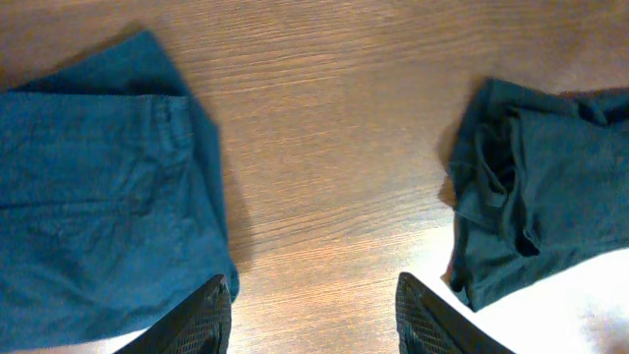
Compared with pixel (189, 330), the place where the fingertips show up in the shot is higher.
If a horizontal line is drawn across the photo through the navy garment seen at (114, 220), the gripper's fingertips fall below it.
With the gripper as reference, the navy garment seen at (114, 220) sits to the left.
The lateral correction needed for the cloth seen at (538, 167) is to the right.
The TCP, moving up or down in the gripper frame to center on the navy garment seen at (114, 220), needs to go 93 mm down.
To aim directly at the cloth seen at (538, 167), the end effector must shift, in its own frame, down.
